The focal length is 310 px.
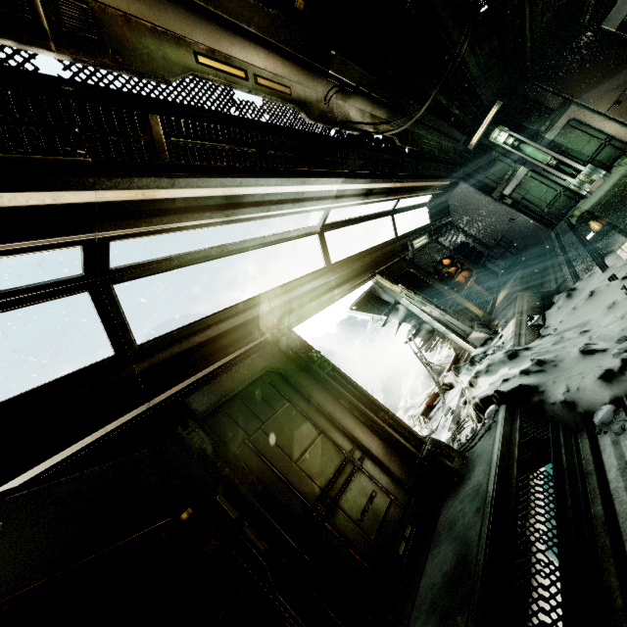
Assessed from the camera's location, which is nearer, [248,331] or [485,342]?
[248,331]

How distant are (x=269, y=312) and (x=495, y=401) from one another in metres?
3.03

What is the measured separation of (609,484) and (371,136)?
5908mm

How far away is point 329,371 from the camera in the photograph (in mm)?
4004

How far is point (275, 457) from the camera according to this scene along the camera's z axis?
3.11 m

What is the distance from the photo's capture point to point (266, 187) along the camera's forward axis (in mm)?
3643

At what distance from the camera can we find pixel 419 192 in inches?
362

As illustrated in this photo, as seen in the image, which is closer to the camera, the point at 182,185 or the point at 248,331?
the point at 182,185

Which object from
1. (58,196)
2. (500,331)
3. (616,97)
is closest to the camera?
(58,196)

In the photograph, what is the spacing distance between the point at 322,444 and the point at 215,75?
3.79m

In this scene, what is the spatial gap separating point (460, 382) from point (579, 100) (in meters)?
11.5

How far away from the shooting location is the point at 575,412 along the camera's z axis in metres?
3.07

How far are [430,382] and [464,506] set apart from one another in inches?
332

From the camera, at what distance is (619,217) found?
641 cm

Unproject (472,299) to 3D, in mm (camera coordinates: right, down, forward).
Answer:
(4380, -391, 8625)

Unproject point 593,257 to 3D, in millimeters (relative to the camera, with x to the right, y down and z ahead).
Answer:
(5360, -1080, 6008)

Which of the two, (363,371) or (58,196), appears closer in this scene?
(58,196)

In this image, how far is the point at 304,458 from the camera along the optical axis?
321cm

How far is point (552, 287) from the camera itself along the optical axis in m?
7.06

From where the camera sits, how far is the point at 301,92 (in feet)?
12.9

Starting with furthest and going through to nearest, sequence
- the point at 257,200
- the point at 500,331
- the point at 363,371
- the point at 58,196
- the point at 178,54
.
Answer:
the point at 363,371 > the point at 500,331 > the point at 257,200 > the point at 178,54 > the point at 58,196

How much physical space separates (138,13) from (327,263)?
3.84 m

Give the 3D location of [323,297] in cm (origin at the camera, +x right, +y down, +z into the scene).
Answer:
(18, -28, 538)
